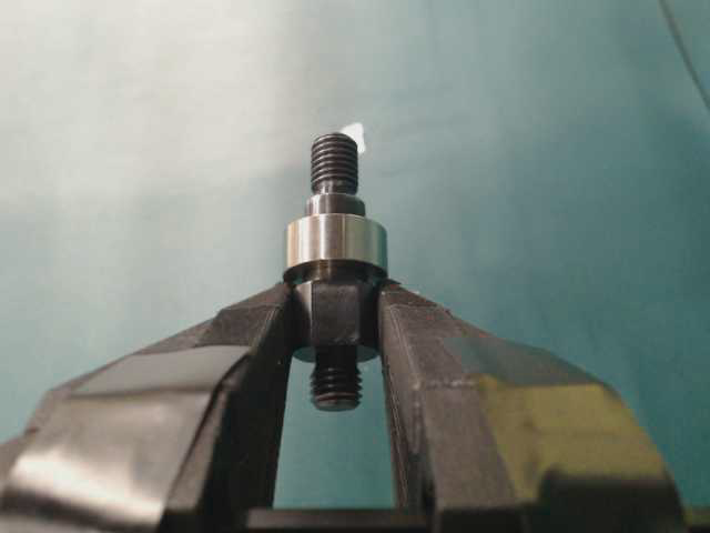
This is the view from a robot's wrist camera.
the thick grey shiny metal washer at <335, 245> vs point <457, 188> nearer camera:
the thick grey shiny metal washer at <335, 245>
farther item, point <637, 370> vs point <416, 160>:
point <416, 160>
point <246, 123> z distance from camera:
258 mm
